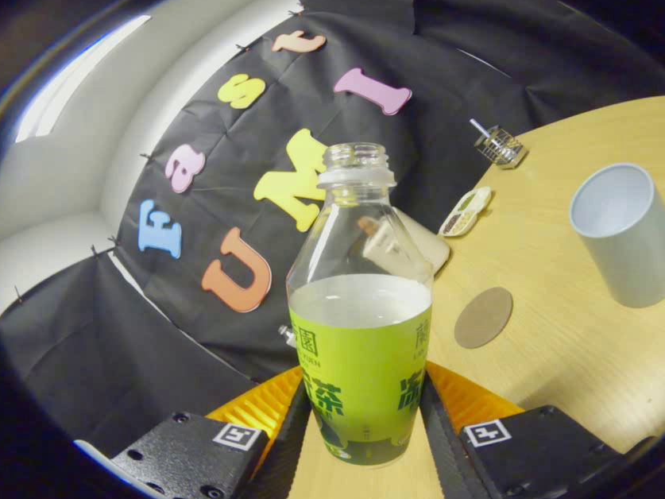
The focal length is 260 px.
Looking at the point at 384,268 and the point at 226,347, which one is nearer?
the point at 384,268

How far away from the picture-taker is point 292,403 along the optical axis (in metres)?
0.094

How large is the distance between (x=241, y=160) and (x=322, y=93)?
43.4cm

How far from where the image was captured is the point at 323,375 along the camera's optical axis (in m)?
0.094

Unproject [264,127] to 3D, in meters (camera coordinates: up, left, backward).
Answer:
(0.545, 0.280, -0.872)

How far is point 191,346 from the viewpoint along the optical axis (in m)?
0.822

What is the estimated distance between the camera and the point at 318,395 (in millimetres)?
98

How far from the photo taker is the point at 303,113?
33.34 inches

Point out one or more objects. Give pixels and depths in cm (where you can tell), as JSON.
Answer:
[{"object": "pale grey cup", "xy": [626, 231]}, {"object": "small divided dish", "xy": [465, 211]}, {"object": "bottle", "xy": [360, 319], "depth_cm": 8.7}, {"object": "wooden table", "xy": [566, 367], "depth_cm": 11.3}, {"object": "round brown coaster", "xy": [484, 318], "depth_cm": 27.4}, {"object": "wire basket", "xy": [500, 145]}]

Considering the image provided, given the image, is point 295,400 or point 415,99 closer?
point 295,400

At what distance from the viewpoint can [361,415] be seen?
0.297ft

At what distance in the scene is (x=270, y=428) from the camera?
72 millimetres

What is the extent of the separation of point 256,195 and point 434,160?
2.152ft

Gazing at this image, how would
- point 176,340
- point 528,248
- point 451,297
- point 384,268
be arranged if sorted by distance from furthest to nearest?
1. point 176,340
2. point 451,297
3. point 528,248
4. point 384,268

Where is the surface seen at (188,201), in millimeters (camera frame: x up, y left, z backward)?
(242, 631, -967)

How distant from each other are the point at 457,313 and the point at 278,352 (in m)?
0.765

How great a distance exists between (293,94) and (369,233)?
103.5cm

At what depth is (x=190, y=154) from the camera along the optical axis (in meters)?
0.936
